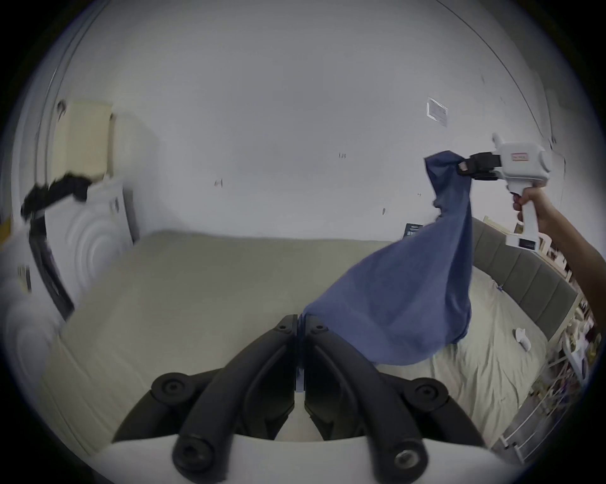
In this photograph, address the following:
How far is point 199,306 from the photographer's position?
44.3cm

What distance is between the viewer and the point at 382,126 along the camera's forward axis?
81.0cm

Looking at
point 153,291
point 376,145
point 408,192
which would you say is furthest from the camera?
point 408,192

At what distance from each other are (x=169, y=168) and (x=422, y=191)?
1.574 m

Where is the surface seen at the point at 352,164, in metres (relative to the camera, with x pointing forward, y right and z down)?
(0.890, 0.266, -0.429)

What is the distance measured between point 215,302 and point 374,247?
82.6 centimetres

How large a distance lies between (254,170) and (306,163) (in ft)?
0.878

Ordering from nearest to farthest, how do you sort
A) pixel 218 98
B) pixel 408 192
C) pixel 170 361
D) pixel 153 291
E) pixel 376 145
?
pixel 170 361 → pixel 153 291 → pixel 218 98 → pixel 376 145 → pixel 408 192

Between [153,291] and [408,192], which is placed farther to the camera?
[408,192]

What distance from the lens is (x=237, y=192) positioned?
2.877 ft

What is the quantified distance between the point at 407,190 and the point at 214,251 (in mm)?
1154

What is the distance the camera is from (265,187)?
2.914 ft

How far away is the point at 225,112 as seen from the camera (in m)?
0.687

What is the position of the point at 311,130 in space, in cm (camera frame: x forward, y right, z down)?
(79.2, 4.2, -56.6)

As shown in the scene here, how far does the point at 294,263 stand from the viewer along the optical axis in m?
0.722

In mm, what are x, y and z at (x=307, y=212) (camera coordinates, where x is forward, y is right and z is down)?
(975, 24, -166)

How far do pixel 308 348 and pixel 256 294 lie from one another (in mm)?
482

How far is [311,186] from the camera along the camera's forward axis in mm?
917

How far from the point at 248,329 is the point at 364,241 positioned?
82.7 cm

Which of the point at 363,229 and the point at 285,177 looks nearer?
the point at 285,177

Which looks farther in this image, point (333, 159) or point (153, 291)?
point (333, 159)

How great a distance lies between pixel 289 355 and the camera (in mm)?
79

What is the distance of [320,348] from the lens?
0.246 feet
